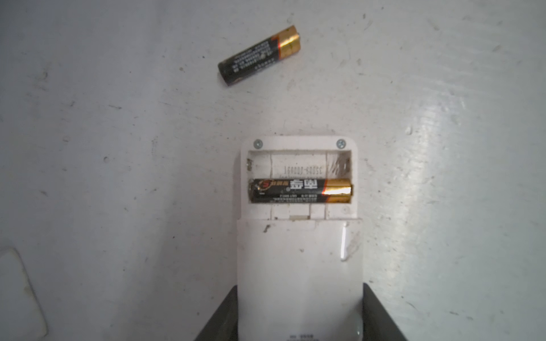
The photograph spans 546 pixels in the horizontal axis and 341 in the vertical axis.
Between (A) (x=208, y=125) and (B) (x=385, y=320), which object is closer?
(B) (x=385, y=320)

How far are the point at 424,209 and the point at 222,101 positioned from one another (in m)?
0.12

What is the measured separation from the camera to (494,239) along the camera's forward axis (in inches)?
3.54

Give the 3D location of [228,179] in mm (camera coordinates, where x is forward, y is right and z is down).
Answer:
(105, -35, -3)

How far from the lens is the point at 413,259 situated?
0.09m

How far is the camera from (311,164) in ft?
0.30

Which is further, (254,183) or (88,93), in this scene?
(88,93)

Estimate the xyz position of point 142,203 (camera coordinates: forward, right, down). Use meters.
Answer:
(0.110, -0.087, 0.010)

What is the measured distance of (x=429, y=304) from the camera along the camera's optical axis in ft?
0.30

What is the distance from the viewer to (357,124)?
0.317ft

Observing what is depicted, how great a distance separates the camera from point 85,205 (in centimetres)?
11.4

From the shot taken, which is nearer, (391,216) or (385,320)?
(385,320)

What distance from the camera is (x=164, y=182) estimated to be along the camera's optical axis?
4.28 inches

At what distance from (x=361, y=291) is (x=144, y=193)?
122mm

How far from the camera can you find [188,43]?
0.11 metres

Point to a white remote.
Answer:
[298,259]

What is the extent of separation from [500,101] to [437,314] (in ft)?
0.33

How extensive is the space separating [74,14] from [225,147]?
12.1 cm
